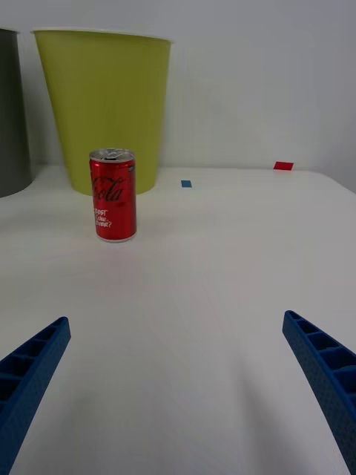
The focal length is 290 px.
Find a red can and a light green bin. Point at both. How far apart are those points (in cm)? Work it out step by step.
Red can: at (113, 196), depth ≈ 32.9 cm
Light green bin: at (104, 104), depth ≈ 40.2 cm
Difference in the image plane ≈ 14.2 cm
Depth difference = 40.2 − 32.9 = 7.3 cm
Straight-line distance = √(difference in the image plane² + depth difference²) = √(14.2² + 7.3²) = 16.0 cm
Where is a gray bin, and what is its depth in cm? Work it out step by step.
Position in the image: (11, 111)
Edge pixels: (16, 32), (16, 192)
Size in pixels = 192 − 32 = 160 px
True size ≈ 23.3 cm
Depth = focal length × true size ÷ size in pixels = 290 × 23.3 ÷ 160 = 42.2 cm
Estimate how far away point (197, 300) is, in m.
0.285
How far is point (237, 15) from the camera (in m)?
0.509
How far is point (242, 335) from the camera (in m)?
0.250
